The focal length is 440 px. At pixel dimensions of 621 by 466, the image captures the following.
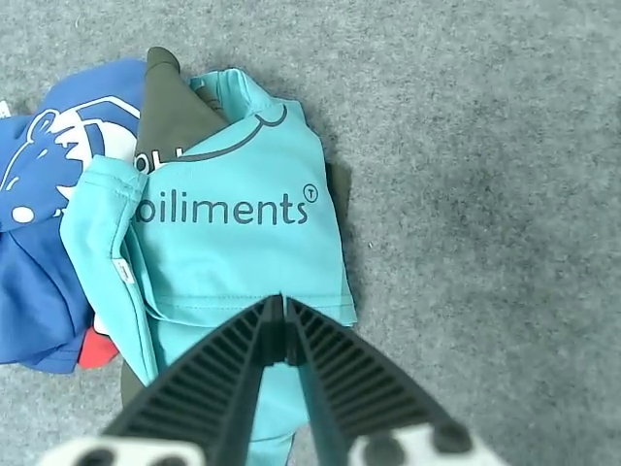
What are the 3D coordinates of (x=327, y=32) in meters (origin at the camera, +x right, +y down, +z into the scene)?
(0.014, -0.151, 0.329)

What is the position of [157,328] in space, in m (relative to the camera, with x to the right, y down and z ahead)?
(-0.086, 0.054, 0.249)

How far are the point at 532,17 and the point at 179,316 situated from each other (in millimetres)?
310

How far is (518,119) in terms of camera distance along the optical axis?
0.30m

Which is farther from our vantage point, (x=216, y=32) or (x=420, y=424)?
(x=216, y=32)

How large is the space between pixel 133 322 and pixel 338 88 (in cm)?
21.1

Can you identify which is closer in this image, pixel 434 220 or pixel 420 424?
pixel 420 424

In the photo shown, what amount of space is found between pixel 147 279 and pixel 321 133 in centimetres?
15.8

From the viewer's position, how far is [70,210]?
252mm

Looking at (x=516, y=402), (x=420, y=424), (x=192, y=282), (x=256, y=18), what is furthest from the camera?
(x=256, y=18)

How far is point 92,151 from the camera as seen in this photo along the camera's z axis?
267mm

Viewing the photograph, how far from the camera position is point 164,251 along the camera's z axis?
0.819 feet

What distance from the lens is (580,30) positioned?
0.30 m

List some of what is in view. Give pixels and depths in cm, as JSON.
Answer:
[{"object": "dark shirt", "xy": [170, 102], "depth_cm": 25.2}, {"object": "blue shirt", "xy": [39, 244], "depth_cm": 26.5}, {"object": "teal shirt", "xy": [244, 234], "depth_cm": 25.3}]

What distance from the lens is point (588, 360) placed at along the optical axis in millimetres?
274

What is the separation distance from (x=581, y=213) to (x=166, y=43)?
1.070ft

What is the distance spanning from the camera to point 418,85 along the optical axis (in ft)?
1.03

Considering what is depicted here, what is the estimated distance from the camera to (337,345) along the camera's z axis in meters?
0.11
